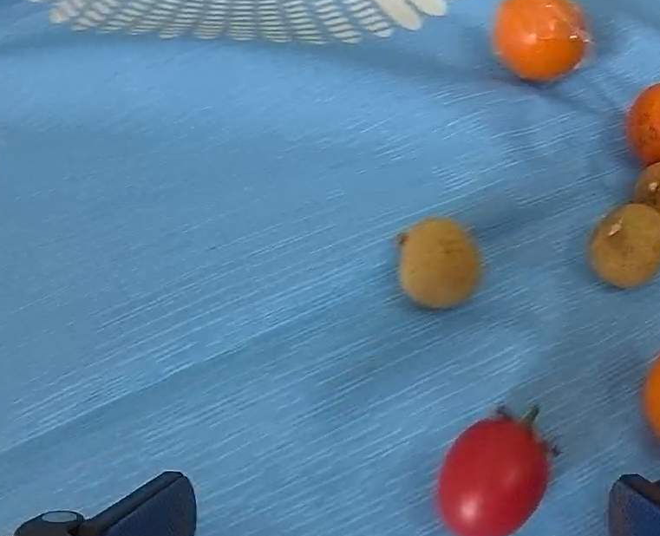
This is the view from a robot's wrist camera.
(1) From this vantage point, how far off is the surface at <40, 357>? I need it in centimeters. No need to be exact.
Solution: approx. 19cm
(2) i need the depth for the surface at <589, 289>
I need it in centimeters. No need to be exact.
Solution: approx. 19cm
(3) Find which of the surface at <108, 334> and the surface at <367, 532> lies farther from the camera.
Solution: the surface at <108, 334>
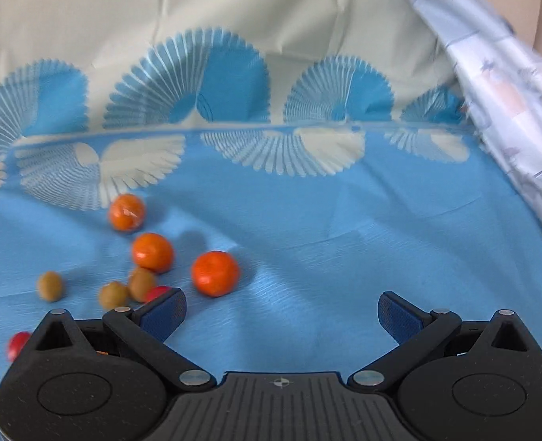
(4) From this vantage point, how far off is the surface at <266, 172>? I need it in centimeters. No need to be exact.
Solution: approx. 37cm
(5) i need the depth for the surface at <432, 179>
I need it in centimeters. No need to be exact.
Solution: approx. 40cm
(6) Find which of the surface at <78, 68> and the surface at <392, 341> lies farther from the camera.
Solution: the surface at <78, 68>
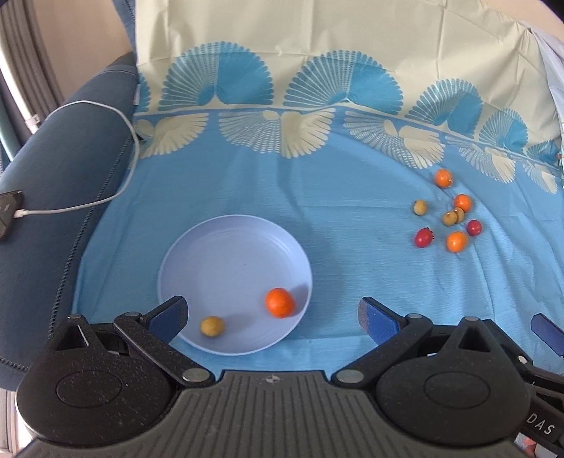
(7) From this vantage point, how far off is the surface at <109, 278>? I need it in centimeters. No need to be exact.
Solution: approx. 33cm
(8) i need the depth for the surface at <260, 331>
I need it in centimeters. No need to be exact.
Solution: approx. 29cm
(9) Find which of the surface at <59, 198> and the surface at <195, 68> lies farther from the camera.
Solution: the surface at <195, 68>
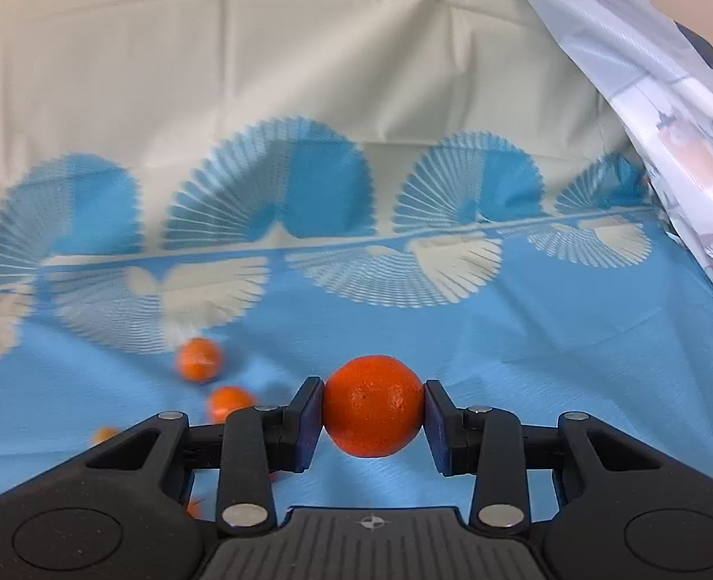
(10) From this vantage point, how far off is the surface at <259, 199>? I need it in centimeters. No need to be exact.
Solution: approx. 48cm
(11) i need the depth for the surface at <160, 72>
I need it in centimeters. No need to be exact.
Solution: approx. 44cm
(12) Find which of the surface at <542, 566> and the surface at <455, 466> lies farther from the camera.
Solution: the surface at <455, 466>
